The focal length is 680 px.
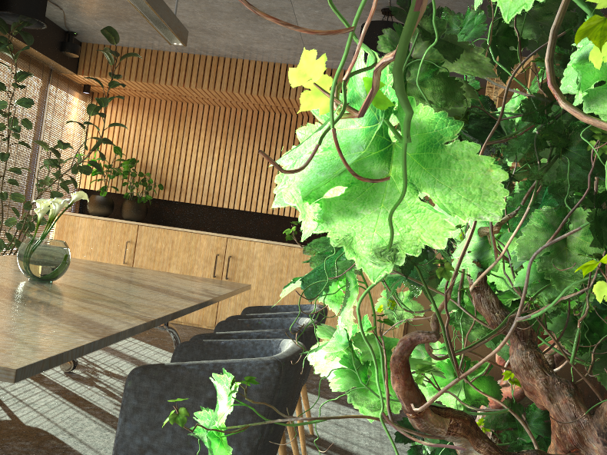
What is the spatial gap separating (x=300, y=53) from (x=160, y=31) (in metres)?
2.69

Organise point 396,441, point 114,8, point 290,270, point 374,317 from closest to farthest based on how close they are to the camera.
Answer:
point 374,317 → point 396,441 → point 114,8 → point 290,270

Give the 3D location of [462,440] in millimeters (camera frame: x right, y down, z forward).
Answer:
(186, 251, 814)

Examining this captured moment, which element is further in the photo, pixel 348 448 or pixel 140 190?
pixel 140 190

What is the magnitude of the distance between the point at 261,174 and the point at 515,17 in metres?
9.05

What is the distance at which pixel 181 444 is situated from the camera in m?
2.52

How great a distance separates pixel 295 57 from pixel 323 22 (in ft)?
4.79

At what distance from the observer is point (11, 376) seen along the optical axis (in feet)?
5.91

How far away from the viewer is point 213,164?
381 inches

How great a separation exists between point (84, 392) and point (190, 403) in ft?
9.52

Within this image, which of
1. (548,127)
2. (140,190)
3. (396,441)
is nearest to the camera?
(548,127)

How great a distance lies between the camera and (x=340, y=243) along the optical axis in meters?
0.30

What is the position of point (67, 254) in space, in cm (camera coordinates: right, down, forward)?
(-134, 16, 383)

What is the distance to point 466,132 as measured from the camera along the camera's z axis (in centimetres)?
92

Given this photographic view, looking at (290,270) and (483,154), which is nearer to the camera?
(483,154)

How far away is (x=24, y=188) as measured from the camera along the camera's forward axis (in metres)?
8.26

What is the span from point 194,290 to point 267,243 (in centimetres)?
447

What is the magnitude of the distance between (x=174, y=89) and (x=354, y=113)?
29.3ft

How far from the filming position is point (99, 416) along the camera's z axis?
179 inches

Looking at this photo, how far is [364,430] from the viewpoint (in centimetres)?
521

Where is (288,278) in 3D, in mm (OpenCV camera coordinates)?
(-199, 669, 8934)

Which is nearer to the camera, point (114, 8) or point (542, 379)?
point (542, 379)

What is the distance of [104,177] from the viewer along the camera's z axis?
9514mm
